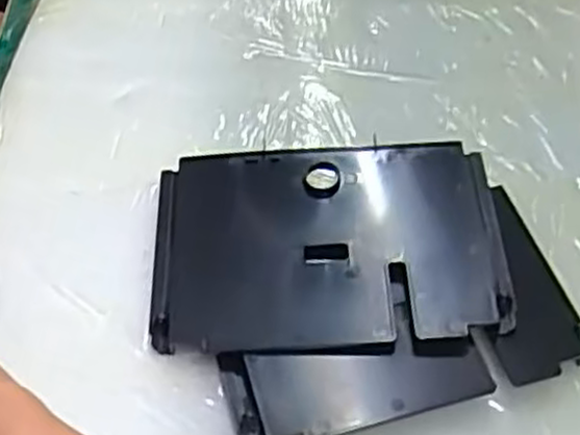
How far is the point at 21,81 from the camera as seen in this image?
0.539 m

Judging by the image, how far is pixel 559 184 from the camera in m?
0.482

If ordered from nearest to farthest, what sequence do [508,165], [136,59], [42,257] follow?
1. [42,257]
2. [508,165]
3. [136,59]

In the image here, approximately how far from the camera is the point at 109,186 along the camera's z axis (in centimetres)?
48.5

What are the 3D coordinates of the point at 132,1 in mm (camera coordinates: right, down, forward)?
(-113, -155, 584)

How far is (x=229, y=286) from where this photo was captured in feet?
1.371

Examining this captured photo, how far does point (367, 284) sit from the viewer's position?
0.412 metres

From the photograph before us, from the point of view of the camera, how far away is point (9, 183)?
1.598 feet

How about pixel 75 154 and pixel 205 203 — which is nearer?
pixel 205 203

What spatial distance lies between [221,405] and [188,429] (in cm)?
1.9

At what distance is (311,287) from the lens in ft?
1.373

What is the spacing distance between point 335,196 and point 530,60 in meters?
0.187

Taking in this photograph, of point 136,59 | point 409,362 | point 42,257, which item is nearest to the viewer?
point 409,362

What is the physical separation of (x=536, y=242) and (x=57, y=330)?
266mm

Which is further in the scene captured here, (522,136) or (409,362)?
(522,136)

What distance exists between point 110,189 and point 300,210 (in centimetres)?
11.9

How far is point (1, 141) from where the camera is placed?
50.1 centimetres

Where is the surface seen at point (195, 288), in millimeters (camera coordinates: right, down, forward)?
(-49, 37, 420)

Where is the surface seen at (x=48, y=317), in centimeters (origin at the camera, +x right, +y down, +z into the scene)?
(-12.8, 5.3, 43.1)

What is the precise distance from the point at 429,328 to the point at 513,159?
5.97 inches

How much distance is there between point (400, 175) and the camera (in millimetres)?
462

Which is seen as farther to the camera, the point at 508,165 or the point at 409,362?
the point at 508,165

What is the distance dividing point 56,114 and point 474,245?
27.9 centimetres
